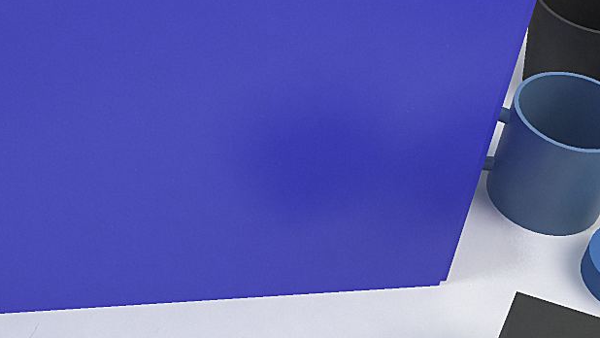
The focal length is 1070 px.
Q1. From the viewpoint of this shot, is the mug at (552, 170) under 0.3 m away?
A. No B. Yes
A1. A. No

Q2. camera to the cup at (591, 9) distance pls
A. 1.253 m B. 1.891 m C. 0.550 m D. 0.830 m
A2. D. 0.830 m

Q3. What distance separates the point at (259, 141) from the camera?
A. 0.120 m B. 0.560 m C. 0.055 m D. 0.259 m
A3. B. 0.560 m

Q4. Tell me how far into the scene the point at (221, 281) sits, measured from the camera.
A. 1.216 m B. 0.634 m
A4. B. 0.634 m

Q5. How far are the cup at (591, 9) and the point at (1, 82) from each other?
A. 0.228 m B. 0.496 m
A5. B. 0.496 m

